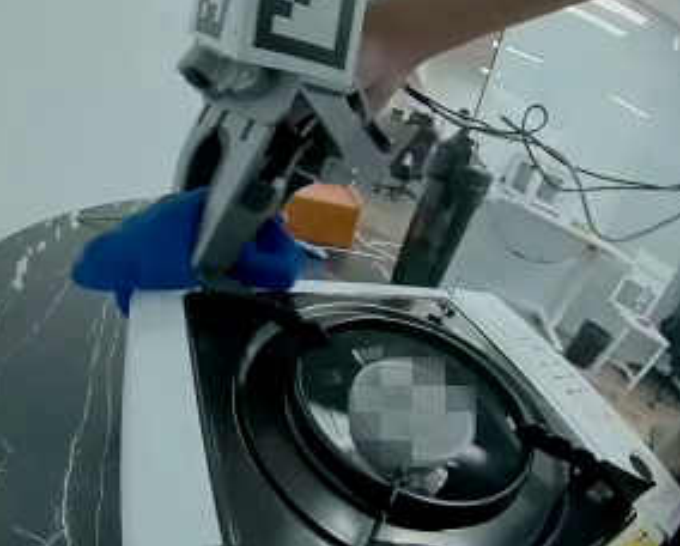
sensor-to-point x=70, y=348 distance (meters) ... 0.25
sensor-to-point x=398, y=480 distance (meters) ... 0.13
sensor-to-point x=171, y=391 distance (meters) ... 0.14
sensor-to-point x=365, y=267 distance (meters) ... 0.56
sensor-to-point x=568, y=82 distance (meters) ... 2.23
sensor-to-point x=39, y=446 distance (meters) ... 0.16
